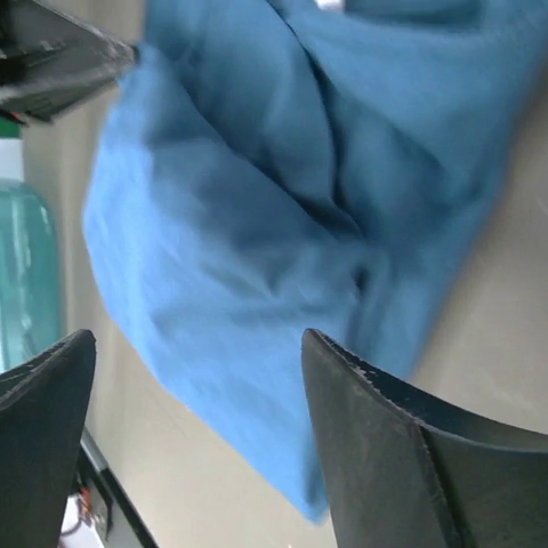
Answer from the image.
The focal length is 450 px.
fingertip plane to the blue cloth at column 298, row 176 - 0.09 metres
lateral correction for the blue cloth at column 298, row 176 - 0.05 metres to the right
